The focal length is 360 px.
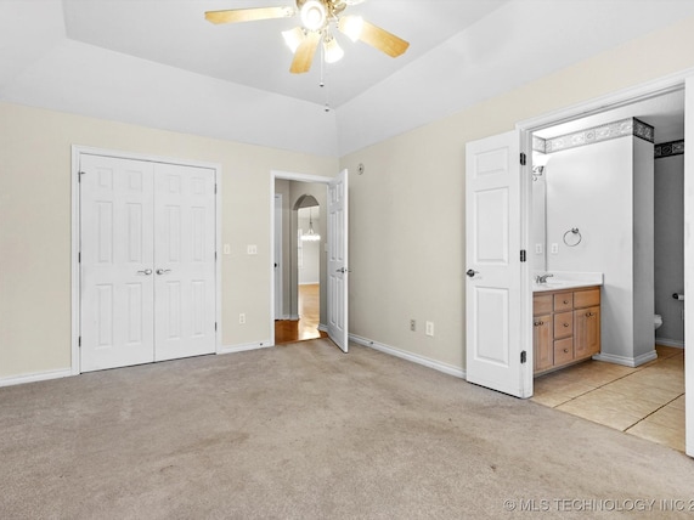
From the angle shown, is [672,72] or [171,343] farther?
[171,343]

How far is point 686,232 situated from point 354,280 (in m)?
3.24

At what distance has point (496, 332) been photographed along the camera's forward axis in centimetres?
299

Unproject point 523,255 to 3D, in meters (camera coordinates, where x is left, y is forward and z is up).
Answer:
(-1.36, 2.86, 0.03)

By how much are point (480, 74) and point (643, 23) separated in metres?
1.03

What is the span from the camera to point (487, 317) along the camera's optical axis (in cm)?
306

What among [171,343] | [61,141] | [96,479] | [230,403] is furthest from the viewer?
[171,343]

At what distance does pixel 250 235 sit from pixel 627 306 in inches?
164

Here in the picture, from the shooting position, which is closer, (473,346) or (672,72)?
(672,72)

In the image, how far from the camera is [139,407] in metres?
2.63

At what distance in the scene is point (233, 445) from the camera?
6.94 ft

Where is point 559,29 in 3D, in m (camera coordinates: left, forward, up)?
(-1.39, 2.42, 1.51)

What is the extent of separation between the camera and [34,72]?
9.58ft

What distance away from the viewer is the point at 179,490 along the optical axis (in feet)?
5.57

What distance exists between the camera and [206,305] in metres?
4.04

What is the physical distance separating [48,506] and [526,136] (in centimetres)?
367

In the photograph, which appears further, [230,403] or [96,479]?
[230,403]

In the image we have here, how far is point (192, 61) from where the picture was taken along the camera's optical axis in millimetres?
3226

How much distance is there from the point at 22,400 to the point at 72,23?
2890 mm

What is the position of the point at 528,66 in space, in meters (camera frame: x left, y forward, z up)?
(-1.33, 2.73, 1.43)

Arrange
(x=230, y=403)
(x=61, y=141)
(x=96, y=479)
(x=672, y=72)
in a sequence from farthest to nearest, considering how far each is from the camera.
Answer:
(x=61, y=141)
(x=230, y=403)
(x=672, y=72)
(x=96, y=479)

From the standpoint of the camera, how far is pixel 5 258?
9.86ft

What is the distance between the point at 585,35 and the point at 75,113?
4156 millimetres
